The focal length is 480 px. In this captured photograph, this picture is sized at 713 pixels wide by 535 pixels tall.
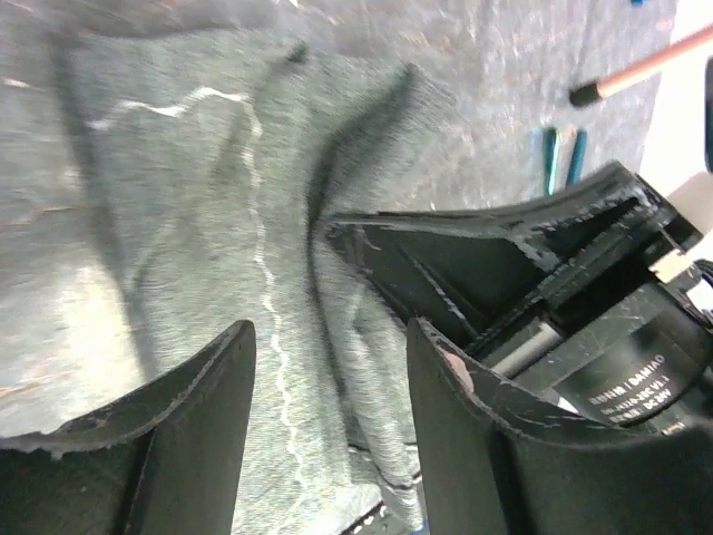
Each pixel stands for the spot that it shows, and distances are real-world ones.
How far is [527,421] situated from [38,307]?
0.16 meters

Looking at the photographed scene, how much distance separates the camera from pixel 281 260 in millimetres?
216

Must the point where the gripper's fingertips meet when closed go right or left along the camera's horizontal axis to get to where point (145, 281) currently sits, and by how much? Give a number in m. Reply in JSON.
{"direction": "left", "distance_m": 0.069}

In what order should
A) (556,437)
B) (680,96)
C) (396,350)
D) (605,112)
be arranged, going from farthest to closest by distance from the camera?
(680,96)
(605,112)
(396,350)
(556,437)

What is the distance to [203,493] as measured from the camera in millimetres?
88

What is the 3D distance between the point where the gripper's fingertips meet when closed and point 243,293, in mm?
71

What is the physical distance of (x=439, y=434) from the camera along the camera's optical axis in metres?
0.10

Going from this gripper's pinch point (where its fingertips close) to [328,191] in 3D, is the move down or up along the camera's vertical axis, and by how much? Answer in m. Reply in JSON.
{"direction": "up", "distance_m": 0.056}

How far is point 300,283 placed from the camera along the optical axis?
9.01 inches

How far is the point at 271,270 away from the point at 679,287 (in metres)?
0.15

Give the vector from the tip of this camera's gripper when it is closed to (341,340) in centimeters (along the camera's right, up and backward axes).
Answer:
(0.1, -1.6, -8.2)

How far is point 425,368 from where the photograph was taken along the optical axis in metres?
0.12

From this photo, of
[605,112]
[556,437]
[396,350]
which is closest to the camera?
[556,437]

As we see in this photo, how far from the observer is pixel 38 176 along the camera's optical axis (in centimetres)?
14.9

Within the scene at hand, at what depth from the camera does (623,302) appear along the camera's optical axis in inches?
6.06

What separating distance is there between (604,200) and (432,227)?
0.06 metres

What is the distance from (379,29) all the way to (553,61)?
0.21m

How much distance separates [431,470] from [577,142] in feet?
1.40

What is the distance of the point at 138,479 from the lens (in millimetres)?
59

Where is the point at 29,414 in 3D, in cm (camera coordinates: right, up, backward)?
(-11.7, -5.2, -16.6)

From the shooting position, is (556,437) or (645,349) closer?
(556,437)

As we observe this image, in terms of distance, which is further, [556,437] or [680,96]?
[680,96]

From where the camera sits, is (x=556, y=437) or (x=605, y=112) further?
(x=605, y=112)

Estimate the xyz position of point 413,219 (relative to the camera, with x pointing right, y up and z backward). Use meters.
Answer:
(0.023, 0.020, -0.199)

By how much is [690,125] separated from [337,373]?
60.4cm

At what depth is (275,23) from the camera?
7.77 inches

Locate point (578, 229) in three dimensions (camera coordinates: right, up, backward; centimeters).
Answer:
(7.5, 1.3, -16.6)
